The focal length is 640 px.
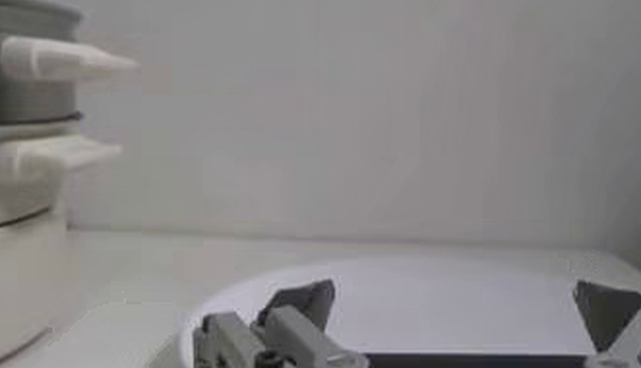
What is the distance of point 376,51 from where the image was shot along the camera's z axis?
28.57 inches

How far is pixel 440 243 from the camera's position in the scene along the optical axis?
2.485 feet

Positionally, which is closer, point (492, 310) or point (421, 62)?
point (492, 310)

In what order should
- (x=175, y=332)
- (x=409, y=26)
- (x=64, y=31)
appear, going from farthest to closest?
(x=409, y=26) → (x=175, y=332) → (x=64, y=31)

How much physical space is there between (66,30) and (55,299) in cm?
18.1

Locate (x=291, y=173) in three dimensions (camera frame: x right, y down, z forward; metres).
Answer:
(-0.030, -0.013, 0.753)

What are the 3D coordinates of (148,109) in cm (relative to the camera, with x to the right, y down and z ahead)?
(-18.7, -8.4, 75.0)

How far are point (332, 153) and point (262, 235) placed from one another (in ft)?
0.402

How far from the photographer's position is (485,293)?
54.1 cm

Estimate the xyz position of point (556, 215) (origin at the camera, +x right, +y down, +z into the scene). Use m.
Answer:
(0.287, 0.039, 0.749)

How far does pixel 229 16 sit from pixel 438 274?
0.375m

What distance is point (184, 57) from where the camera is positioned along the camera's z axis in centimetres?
74.1

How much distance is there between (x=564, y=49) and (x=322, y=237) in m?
0.359

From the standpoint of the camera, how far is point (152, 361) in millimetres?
439

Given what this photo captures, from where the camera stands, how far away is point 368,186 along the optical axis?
0.752m

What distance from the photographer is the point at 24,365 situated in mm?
433

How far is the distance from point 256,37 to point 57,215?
0.335 metres

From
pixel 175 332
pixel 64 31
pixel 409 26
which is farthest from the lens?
pixel 409 26

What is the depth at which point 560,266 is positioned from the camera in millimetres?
673

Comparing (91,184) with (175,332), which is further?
(91,184)

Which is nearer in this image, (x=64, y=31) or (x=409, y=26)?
(x=64, y=31)

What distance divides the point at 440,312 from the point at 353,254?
0.203 metres

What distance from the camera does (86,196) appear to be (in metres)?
0.767
